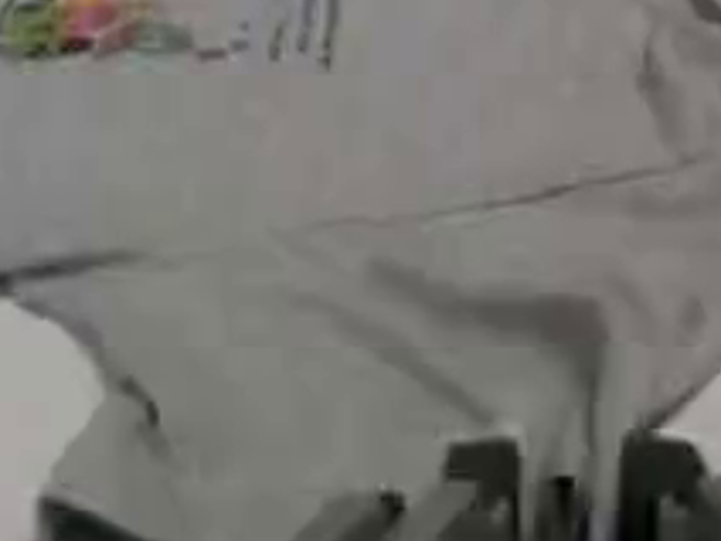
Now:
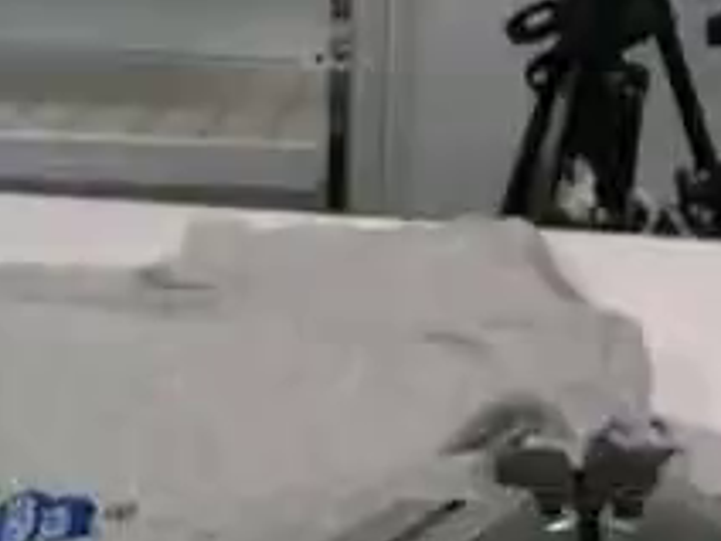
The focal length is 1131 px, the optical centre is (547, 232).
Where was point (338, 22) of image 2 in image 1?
out of view
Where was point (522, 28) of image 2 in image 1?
out of view
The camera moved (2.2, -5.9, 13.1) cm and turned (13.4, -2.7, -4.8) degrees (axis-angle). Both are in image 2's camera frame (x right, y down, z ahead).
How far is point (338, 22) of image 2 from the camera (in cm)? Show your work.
Match in image 1: out of view, so can't triangulate
Depth ≈ 84.0 cm
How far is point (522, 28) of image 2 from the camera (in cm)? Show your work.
Match in image 1: out of view, so can't triangulate
Depth ≈ 124.9 cm
